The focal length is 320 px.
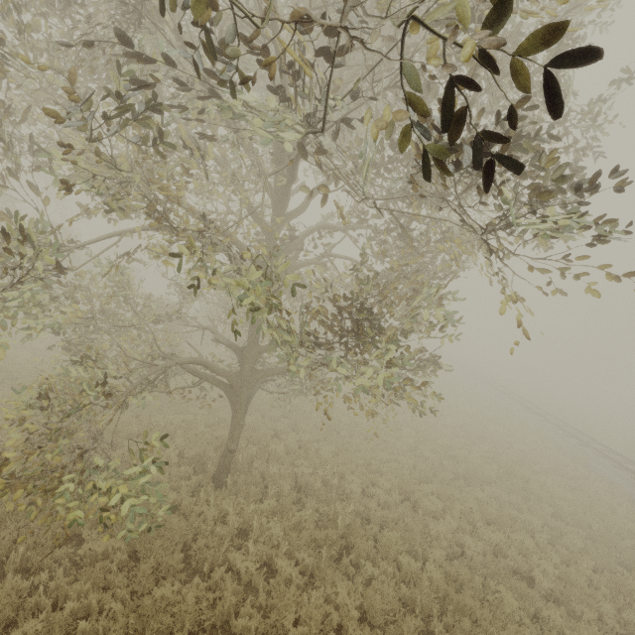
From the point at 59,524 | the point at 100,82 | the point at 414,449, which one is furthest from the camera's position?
the point at 414,449

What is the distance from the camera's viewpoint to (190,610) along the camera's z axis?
5.52 meters

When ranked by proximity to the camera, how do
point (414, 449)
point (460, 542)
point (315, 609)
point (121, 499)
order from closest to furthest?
point (121, 499)
point (315, 609)
point (460, 542)
point (414, 449)

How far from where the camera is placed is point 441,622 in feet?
22.5

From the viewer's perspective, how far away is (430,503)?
10102 mm

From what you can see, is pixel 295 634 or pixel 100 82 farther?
pixel 100 82

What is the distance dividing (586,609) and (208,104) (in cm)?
1336

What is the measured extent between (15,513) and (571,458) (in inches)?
931

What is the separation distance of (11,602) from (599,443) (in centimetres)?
2794

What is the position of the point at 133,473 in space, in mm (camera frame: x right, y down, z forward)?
(-2769, 2351, 4777)

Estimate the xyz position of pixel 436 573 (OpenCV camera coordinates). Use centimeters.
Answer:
(290, 627, 777)

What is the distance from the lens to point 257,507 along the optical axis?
824 cm

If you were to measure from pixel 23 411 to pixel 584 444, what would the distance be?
26590 millimetres

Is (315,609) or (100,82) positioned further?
(100,82)

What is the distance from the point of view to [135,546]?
261 inches

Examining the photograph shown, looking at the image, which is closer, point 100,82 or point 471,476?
point 100,82

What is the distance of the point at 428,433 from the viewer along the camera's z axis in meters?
16.3

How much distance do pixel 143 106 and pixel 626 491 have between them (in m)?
21.5

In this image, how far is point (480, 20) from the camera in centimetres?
413

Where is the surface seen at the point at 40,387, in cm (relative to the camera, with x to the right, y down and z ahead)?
(-517, 130, 592)
